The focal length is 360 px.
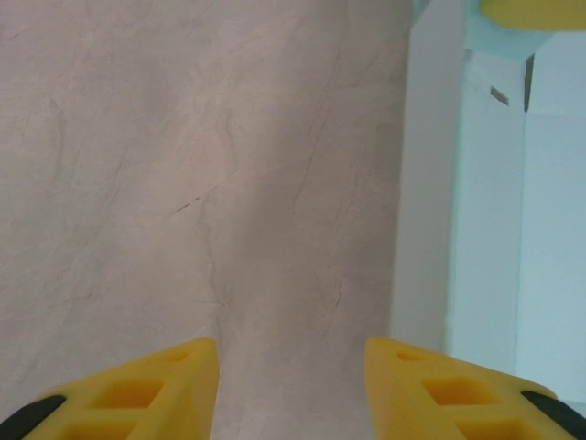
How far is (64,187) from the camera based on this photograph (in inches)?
10.17

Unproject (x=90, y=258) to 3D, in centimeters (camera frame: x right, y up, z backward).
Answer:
(-13.7, -2.6, -24.8)

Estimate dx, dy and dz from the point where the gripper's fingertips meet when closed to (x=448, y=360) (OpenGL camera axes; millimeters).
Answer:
(33, 6, 18)

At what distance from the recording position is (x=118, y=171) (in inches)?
9.84

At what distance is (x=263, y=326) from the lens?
0.219m

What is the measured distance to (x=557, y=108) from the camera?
193 millimetres

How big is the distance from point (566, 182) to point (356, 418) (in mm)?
172

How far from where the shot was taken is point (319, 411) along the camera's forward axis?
0.207 metres

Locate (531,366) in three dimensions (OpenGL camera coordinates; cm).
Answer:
(12.6, -7.5, -18.4)

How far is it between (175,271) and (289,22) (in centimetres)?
17.9

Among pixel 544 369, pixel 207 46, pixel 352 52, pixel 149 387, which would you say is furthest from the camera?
pixel 207 46

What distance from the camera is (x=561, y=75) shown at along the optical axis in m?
0.193

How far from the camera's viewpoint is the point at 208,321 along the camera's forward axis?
0.742ft

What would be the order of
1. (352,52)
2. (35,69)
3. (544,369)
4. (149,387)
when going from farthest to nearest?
(35,69) → (352,52) → (544,369) → (149,387)

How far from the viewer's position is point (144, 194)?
0.244m

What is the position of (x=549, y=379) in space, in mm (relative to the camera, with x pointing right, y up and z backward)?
(134, -80, -182)

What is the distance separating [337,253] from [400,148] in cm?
7.2

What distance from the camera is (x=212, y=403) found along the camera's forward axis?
0.292ft

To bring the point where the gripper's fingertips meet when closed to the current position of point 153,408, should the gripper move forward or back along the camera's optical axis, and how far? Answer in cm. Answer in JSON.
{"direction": "back", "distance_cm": 3.3}

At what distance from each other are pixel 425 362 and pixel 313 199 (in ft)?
0.497

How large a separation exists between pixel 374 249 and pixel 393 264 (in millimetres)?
14

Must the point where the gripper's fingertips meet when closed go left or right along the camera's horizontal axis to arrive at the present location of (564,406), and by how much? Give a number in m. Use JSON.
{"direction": "right", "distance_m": 0.045}

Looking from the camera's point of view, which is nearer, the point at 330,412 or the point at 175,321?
the point at 330,412

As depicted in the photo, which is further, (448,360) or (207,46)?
(207,46)

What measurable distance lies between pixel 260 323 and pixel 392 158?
0.415 ft

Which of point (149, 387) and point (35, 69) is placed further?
point (35, 69)

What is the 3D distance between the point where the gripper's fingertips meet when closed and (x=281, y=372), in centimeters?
13.3
